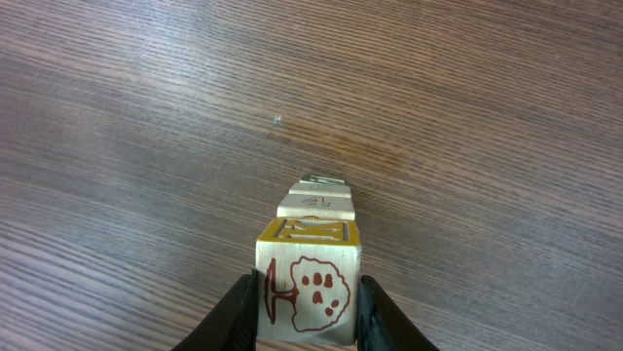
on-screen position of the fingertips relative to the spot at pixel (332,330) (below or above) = above
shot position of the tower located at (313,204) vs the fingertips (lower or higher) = higher
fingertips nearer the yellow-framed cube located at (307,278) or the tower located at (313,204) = the yellow-framed cube
